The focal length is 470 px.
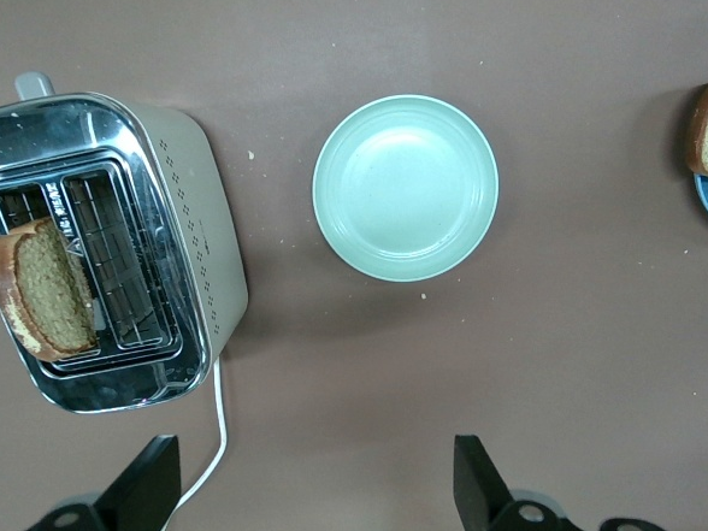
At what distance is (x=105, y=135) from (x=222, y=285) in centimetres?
16.4

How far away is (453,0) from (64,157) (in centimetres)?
39.4

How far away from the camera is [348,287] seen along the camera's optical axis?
1.811ft

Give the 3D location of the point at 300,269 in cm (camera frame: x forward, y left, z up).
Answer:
(54.6, 6.3, -0.4)

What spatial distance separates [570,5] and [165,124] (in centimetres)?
42.0

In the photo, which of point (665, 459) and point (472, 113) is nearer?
point (472, 113)

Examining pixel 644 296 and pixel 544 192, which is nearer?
pixel 544 192

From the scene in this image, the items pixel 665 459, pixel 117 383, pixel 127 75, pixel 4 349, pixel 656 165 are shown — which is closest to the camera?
pixel 117 383

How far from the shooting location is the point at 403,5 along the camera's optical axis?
0.478m

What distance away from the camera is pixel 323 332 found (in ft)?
1.857

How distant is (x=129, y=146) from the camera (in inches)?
13.07

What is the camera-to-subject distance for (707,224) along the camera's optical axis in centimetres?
54.3

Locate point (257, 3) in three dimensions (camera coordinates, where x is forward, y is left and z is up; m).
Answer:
(0.474, 0.099, 0.268)

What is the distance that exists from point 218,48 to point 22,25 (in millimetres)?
201

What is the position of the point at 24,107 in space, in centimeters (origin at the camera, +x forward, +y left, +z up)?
(32.3, 23.2, 11.1)

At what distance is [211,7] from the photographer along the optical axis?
0.474 metres

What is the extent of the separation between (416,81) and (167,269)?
321 mm

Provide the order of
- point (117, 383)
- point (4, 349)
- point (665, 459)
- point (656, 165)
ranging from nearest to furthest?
point (117, 383)
point (656, 165)
point (4, 349)
point (665, 459)

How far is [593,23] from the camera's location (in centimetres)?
48.7

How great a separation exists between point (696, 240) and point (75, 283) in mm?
650

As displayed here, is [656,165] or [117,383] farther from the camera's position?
[656,165]

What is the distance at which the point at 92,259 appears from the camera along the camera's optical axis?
357mm

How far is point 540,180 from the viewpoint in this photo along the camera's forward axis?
526mm
